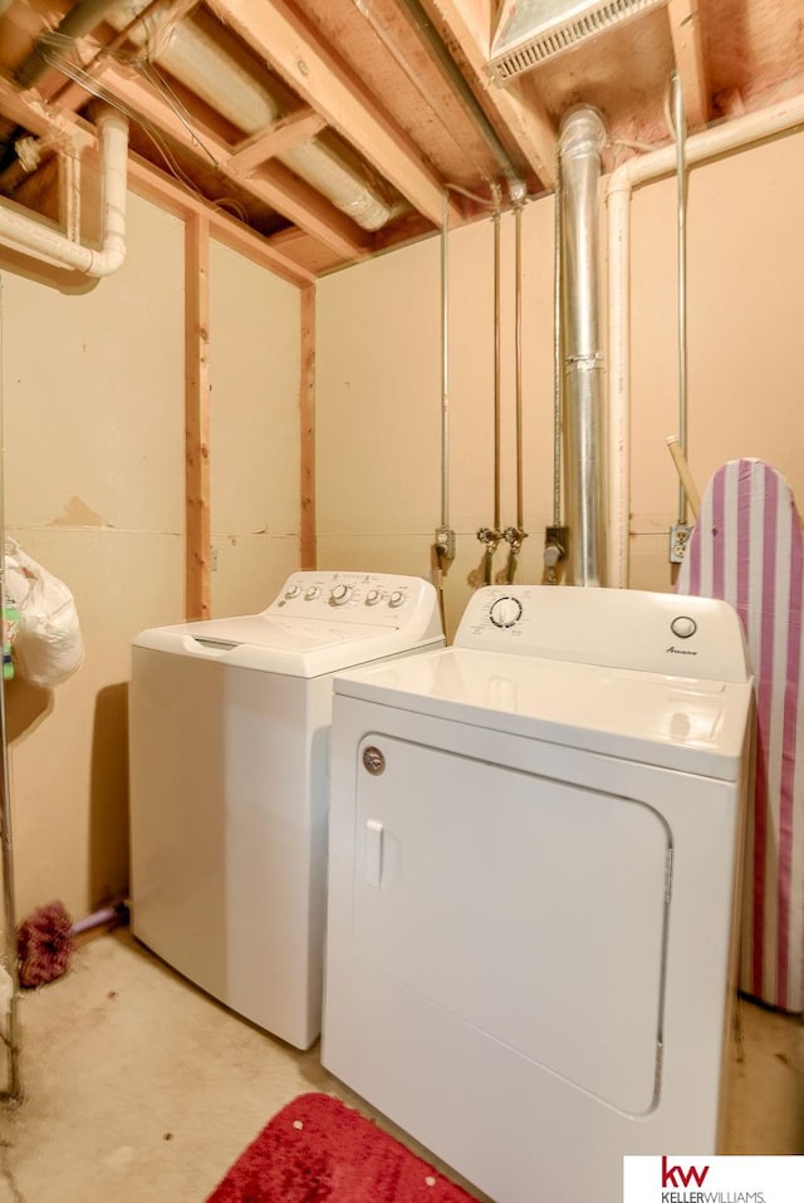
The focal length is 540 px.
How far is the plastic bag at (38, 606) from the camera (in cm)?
130.3
